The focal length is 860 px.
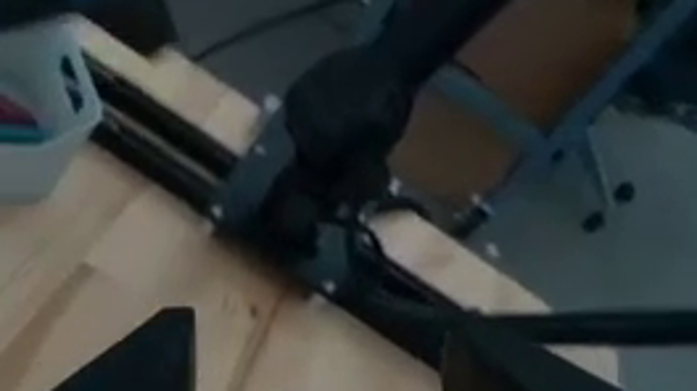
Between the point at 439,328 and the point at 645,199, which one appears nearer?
the point at 439,328

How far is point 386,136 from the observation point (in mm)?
626

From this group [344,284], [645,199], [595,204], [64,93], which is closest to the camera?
[64,93]

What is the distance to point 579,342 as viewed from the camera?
0.673m

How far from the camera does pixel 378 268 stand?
0.736 metres

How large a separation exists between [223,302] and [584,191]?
8.920 ft

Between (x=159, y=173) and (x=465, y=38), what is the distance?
0.872ft

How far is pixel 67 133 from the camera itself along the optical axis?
0.572 m

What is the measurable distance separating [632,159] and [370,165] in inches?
124.73

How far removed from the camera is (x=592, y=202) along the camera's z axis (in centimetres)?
315.1

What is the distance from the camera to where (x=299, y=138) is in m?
0.638

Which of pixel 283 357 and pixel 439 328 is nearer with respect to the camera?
pixel 283 357

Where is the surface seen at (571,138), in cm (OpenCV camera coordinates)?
(58.9, -15.1, 237.1)

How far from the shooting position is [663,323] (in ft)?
2.125

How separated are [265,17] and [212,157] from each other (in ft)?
7.310

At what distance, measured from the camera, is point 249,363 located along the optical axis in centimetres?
61.4

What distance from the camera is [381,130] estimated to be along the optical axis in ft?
2.037

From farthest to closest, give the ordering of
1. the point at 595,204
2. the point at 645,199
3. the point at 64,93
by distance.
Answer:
the point at 645,199
the point at 595,204
the point at 64,93

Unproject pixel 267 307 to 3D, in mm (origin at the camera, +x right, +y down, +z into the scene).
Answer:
(-64, 88, 665)

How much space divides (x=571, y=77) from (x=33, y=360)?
6.377 feet

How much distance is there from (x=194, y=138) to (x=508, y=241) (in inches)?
79.75

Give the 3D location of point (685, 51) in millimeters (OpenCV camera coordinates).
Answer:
(1008, -435, 2714)

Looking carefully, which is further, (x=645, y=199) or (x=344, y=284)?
(x=645, y=199)
